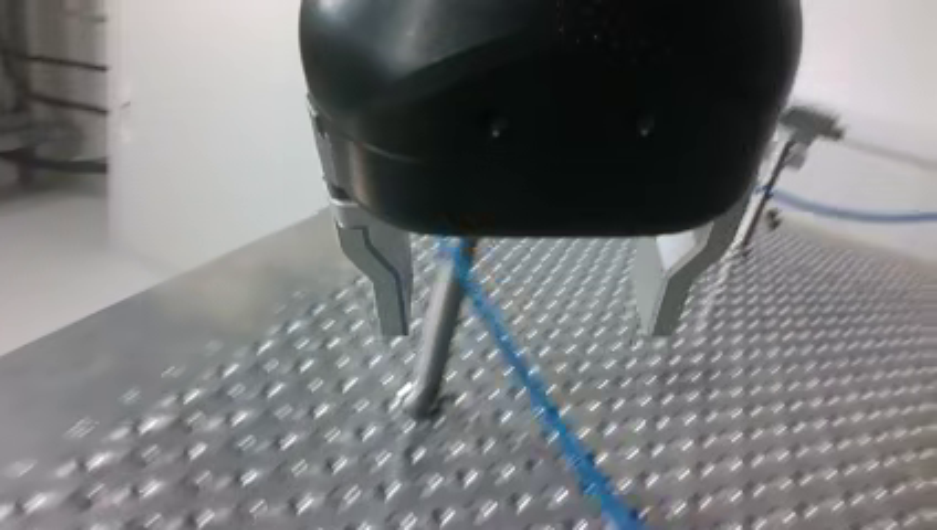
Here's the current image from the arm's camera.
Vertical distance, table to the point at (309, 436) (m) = 0.000
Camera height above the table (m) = 0.160
